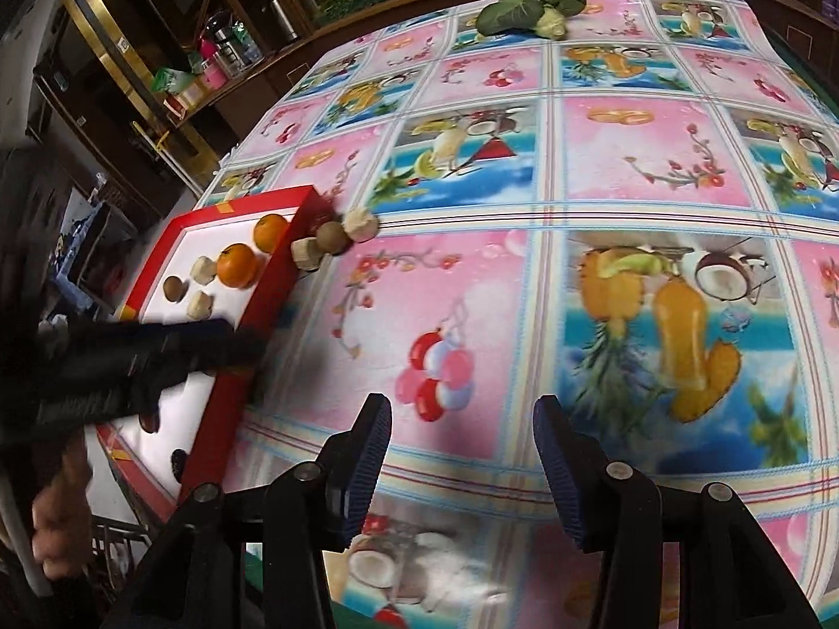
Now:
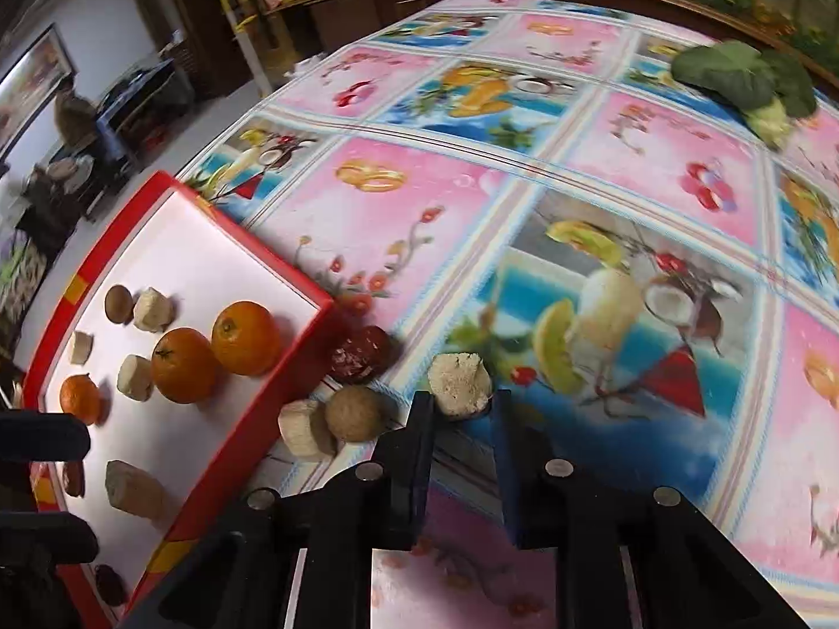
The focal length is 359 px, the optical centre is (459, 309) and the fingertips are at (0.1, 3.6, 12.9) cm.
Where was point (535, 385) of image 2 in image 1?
[420, 182]
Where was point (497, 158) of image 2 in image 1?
[380, 120]
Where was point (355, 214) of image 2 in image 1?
[314, 175]
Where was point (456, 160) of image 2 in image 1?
[359, 131]
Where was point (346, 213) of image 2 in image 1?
[309, 177]
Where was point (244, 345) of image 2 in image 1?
[272, 227]
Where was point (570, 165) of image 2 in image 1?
[419, 105]
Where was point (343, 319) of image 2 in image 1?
[321, 206]
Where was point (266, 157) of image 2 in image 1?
[246, 185]
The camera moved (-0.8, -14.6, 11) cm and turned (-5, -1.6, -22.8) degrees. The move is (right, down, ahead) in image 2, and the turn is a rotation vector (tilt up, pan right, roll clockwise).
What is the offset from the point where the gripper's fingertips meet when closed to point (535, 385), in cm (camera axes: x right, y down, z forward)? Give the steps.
In image 1: (420, 182)
Lens distortion: small
With the camera's turn undone = (420, 182) rotated by (5, 1.6, 22.8) degrees = (489, 143)
Parallax in y = 143 − 385 = -242 px
Pixels from centre = 143 − 309 = -166 px
Depth = (focal length × move down − pixels from centre × move ahead) ÷ parallax = (359 × (-14.6) − (-166) × 11) ÷ (-242) = (-5241.4 − (-1826)) ÷ (-242) = -3415.4 ÷ (-242) = 14.1 cm
Right of the camera ≈ 3.1 cm
Down from the camera ≈ 3.1 cm
From the fingertips = (right, down, depth) − fingertips = (3.1, 3.1, 14.1) − (0.1, 3.6, 12.9) = (3.0, -0.5, 1.2) cm
Would closing now pinch that exact spot? maybe
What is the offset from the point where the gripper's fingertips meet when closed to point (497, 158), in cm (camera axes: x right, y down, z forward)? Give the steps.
In image 1: (380, 120)
Lens distortion: too large to triangulate
Estimated depth ≈ 19.6 cm
Right of the camera ≈ 2.3 cm
Down from the camera ≈ -8.8 cm
From the fingertips = (right, down, depth) − fingertips = (2.3, -8.8, 19.6) − (0.1, 3.6, 12.9) = (2.2, -12.4, 6.7) cm
Would closing now pinch that exact spot? no
